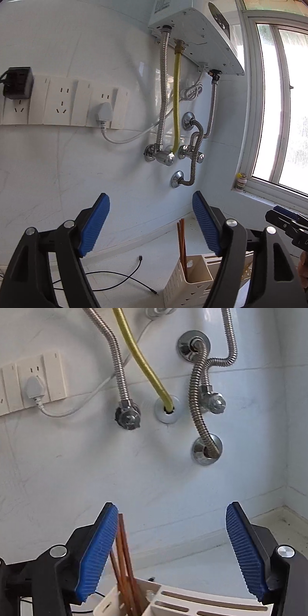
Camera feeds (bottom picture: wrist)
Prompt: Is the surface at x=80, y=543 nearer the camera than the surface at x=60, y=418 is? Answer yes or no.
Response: Yes.

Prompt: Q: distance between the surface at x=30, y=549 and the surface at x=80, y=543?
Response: 493 mm.

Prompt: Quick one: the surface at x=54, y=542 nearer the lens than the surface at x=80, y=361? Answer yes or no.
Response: No.

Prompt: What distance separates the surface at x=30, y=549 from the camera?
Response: 465 mm.

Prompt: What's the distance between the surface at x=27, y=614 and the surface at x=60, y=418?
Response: 439 mm.

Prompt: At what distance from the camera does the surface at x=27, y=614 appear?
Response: 385 mm.

